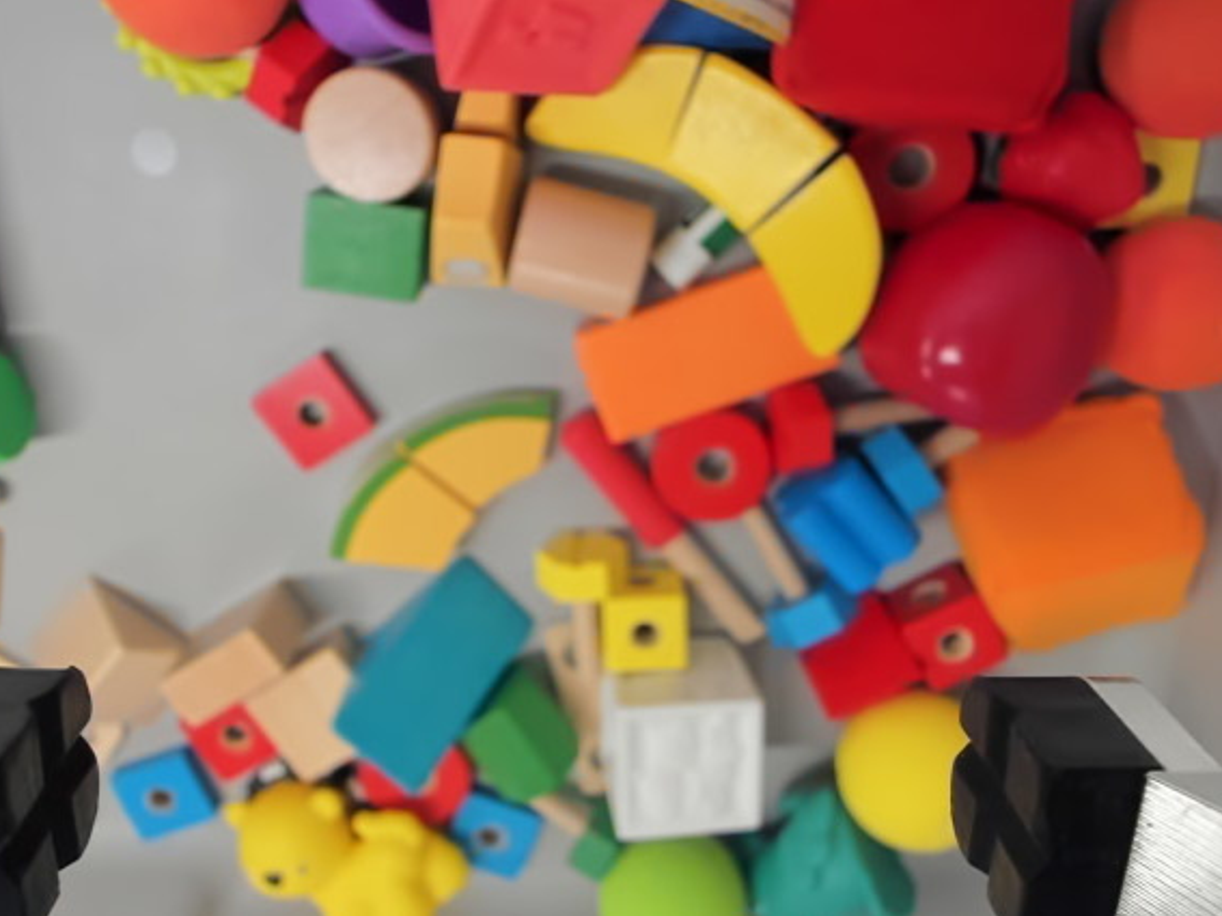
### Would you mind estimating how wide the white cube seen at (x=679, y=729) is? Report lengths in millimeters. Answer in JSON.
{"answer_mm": 58}

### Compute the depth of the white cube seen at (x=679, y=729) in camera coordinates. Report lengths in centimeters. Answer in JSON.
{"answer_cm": 41.3}

